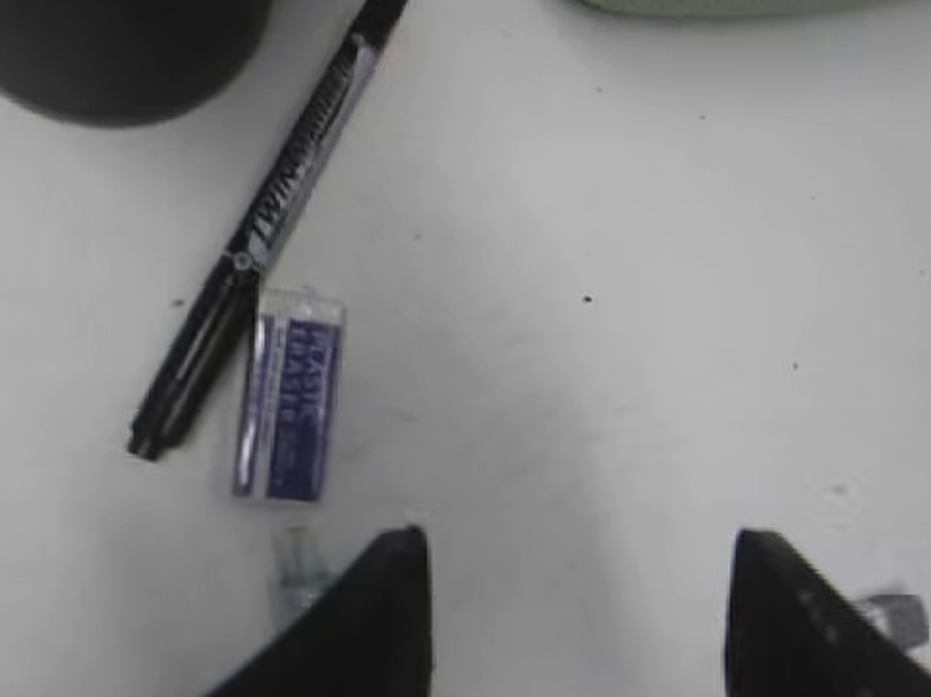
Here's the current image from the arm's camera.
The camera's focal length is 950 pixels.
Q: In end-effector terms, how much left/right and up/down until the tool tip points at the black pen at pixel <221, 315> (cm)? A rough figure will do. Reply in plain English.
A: Approximately 8 centimetres left and 0 centimetres up.
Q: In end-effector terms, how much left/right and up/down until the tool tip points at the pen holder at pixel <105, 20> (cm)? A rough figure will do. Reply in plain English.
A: Approximately 8 centimetres left and 7 centimetres up.
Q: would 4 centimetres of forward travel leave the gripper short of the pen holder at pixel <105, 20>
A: yes
